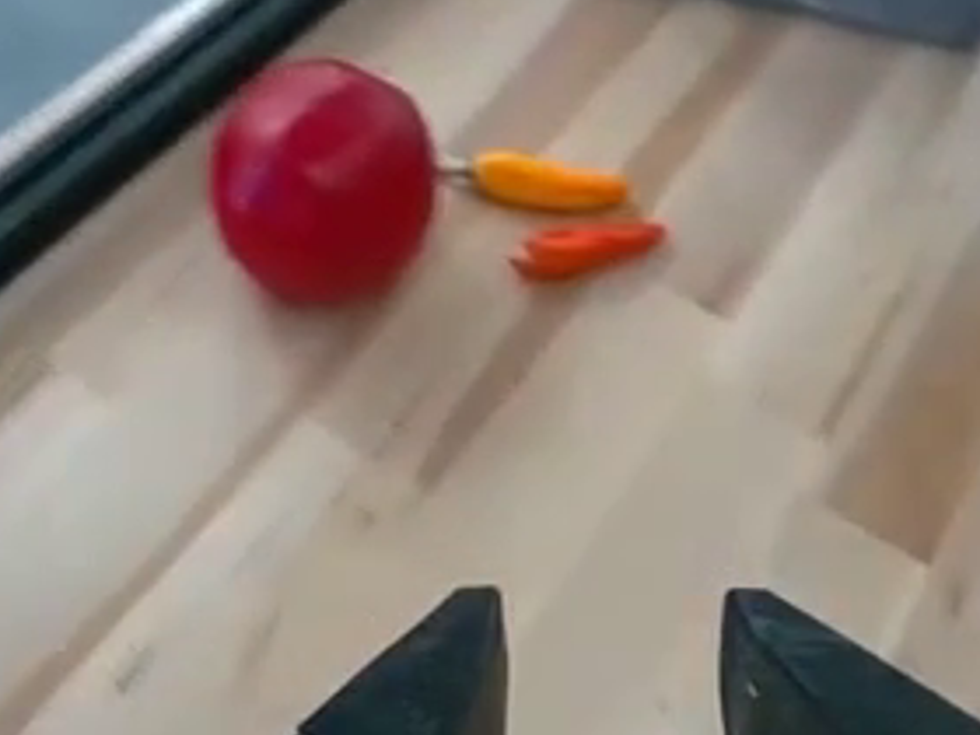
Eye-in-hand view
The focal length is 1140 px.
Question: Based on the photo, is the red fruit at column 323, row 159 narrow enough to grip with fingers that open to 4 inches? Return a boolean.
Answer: True

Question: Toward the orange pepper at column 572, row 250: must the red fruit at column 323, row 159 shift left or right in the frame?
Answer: Right

